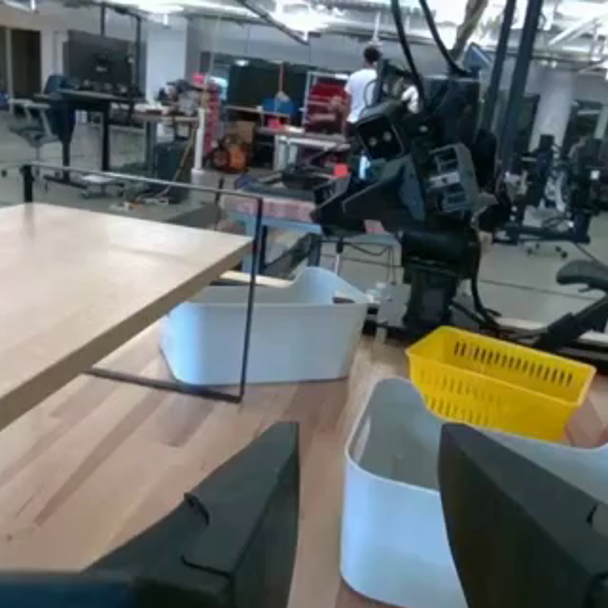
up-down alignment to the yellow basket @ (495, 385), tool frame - 15.5 centimeters down
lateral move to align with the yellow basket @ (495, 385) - 13.5 centimeters right
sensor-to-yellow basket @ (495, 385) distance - 52.4 centimeters
